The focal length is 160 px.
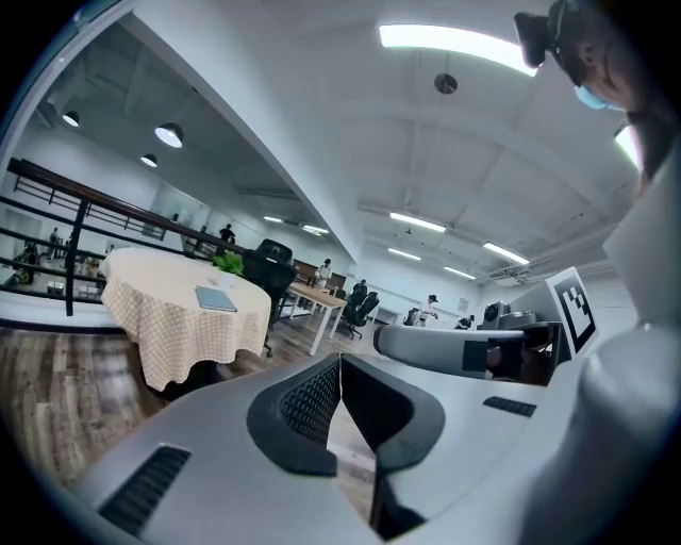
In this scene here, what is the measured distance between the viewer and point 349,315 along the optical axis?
343.5cm

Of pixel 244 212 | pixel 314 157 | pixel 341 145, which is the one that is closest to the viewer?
pixel 314 157

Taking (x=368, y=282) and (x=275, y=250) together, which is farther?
(x=368, y=282)

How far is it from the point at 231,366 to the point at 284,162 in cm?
234.8

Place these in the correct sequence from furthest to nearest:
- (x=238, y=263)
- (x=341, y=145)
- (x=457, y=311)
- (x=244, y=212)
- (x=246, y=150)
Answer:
(x=244, y=212)
(x=457, y=311)
(x=246, y=150)
(x=341, y=145)
(x=238, y=263)

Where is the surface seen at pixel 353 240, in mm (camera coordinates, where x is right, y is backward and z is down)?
(507, -5494, -1182)

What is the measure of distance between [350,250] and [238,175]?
494.9 centimetres

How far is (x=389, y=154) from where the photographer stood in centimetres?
266.6

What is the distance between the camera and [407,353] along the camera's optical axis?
96 millimetres

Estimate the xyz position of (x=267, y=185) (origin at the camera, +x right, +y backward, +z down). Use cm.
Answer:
(-261.5, -515.6, -323.0)

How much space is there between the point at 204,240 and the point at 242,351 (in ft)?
3.866

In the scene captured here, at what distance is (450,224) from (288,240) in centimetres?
589.5

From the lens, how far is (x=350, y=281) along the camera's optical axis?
6169 millimetres

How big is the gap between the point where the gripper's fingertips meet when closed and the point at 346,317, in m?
3.509

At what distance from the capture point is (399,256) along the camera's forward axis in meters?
6.011

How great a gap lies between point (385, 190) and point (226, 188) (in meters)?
5.966

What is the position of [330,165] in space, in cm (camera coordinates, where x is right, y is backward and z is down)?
(-16.5, -267.8, -204.0)

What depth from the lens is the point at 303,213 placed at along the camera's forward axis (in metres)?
6.132

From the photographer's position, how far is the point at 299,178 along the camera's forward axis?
2134 millimetres

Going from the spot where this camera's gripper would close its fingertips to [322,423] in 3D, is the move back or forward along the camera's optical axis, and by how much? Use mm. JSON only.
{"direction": "back", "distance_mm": 35}

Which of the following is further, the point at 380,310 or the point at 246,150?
the point at 380,310

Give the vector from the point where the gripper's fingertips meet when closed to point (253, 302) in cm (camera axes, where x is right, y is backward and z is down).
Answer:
(-47.7, -70.5, 10.6)

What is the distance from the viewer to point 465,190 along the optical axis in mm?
2626

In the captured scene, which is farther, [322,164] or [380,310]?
[380,310]

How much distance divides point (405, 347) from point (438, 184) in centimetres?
398.1

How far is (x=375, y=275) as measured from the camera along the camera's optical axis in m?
6.075

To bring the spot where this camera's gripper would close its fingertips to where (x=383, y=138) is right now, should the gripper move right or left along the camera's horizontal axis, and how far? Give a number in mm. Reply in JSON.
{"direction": "right", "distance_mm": 800}
